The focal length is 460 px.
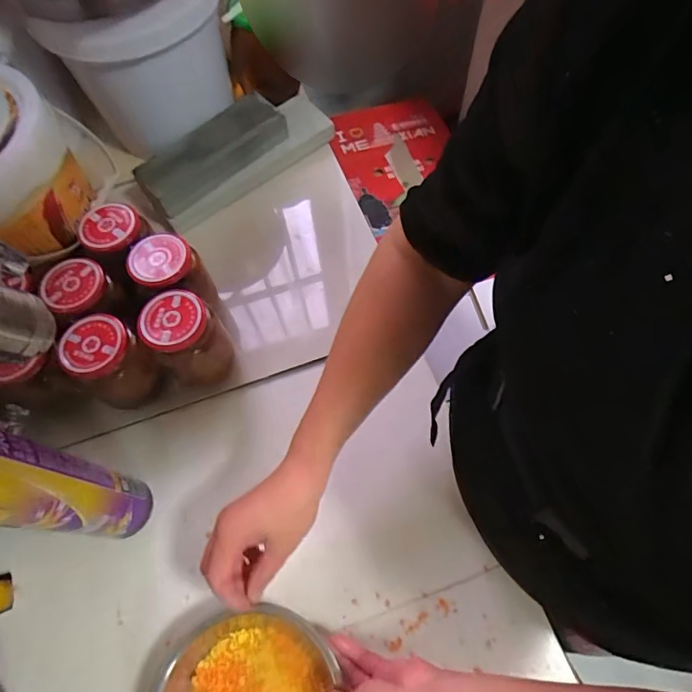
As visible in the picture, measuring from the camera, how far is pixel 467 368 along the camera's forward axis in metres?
0.425

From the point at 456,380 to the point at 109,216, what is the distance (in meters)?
0.453

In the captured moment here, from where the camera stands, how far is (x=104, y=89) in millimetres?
654

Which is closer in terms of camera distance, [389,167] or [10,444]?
[10,444]

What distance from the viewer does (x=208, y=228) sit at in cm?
72.0

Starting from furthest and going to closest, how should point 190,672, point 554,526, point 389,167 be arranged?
point 389,167 → point 190,672 → point 554,526

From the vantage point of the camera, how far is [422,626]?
0.464 m

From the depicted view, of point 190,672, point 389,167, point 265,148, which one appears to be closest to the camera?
point 190,672

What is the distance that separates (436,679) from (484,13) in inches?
37.05

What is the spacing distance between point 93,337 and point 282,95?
0.652 m

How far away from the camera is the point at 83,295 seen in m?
0.515

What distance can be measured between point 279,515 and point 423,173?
2.323ft

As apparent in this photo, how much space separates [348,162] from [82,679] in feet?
2.801

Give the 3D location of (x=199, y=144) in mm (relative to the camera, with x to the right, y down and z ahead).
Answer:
(-210, -289, 657)

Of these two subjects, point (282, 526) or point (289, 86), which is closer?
point (282, 526)

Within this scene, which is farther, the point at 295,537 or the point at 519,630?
the point at 519,630

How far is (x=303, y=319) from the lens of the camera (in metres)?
2.101

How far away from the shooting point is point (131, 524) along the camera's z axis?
490mm

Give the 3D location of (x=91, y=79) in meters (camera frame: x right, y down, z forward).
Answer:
(-0.354, -0.371, 0.637)

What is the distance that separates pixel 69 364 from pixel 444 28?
1.011 meters

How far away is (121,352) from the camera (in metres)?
0.478

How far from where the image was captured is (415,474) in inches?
20.94

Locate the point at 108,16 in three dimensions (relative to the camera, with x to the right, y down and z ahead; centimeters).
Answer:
(-27.0, -37.4, 52.0)
